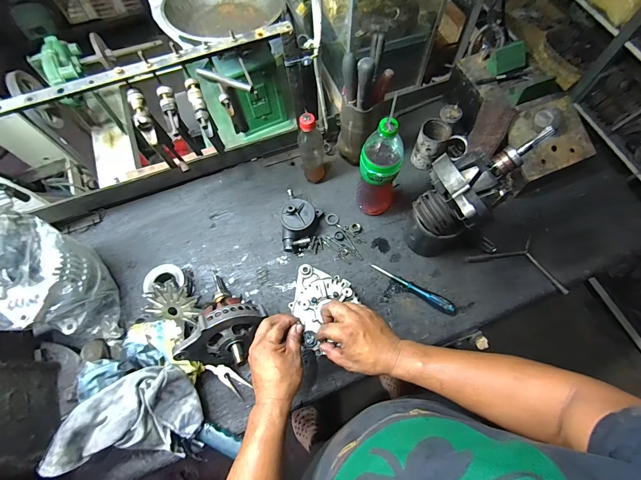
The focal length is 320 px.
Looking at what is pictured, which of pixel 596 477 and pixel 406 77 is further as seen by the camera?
pixel 406 77

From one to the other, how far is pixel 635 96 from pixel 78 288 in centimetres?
205.4

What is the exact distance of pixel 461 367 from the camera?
0.43 m

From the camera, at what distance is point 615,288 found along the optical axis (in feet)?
4.18

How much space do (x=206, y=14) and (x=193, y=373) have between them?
2.581ft

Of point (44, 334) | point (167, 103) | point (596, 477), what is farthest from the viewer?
point (44, 334)

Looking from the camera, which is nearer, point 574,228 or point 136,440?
point 136,440

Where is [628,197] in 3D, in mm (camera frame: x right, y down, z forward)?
(732, -100, 716)

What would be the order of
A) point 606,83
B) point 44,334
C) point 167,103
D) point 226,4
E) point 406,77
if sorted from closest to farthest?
1. point 167,103
2. point 44,334
3. point 226,4
4. point 406,77
5. point 606,83

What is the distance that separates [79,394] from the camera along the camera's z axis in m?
0.56

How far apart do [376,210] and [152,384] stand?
552mm

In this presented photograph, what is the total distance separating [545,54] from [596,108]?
1.095 ft

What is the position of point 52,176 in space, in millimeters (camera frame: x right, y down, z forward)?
(-893, -211, 1116)

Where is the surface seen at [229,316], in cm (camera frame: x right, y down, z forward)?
(-15.5, 13.4, 55.0)

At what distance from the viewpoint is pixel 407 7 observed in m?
0.74

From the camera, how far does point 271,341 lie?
491 millimetres

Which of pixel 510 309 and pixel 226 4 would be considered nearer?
pixel 510 309

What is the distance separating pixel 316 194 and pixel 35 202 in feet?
2.67

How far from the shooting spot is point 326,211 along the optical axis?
762 millimetres

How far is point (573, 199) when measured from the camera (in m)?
0.78

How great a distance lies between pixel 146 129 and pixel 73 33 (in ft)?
7.41

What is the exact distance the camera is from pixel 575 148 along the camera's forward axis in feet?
2.27

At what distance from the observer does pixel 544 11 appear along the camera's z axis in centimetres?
153.8
